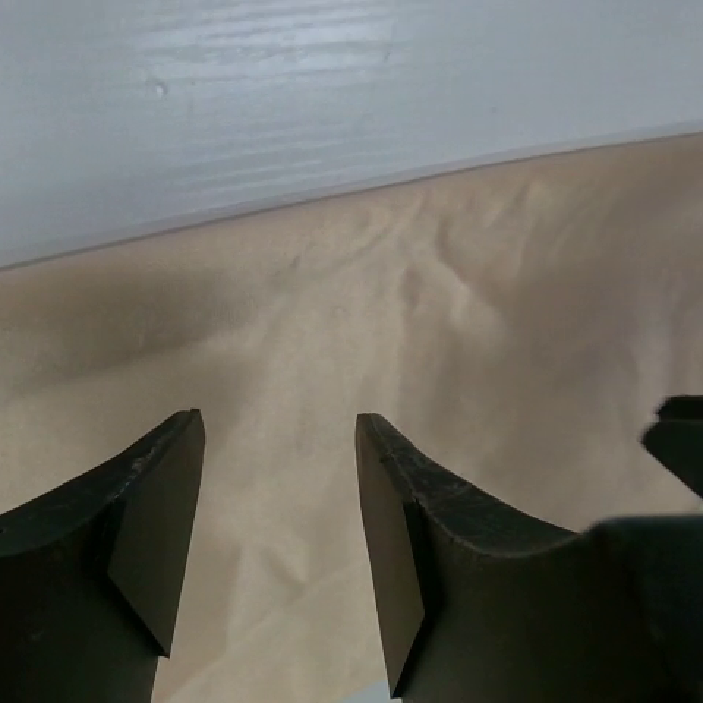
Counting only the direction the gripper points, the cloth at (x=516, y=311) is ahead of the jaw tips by 7.7 cm.
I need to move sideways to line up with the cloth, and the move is 9.3 cm right.
